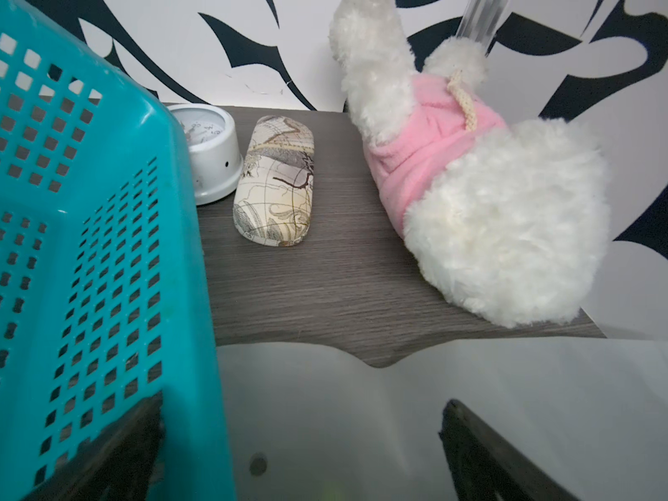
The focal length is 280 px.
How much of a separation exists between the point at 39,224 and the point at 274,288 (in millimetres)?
171

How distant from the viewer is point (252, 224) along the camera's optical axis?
194 millimetres

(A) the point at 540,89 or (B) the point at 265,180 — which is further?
(A) the point at 540,89

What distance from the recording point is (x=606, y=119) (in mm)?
275

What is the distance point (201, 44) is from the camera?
0.337 metres

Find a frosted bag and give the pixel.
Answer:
[401, 407]

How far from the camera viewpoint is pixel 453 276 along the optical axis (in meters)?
0.147

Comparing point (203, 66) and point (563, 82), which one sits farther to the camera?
point (203, 66)

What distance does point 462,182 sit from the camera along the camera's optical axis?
0.535 ft

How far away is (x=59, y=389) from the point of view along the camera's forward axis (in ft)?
0.413

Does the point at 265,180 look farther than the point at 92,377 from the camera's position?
Yes

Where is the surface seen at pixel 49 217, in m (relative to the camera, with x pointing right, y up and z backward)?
(-0.207, 0.023, -0.186)

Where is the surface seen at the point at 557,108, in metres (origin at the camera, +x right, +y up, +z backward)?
(0.230, 0.138, -0.315)

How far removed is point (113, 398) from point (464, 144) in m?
0.219

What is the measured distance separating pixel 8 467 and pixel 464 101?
303 mm

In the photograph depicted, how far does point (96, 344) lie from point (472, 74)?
0.381 m

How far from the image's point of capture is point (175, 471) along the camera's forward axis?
73 millimetres

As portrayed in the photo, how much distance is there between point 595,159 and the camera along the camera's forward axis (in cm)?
15.3
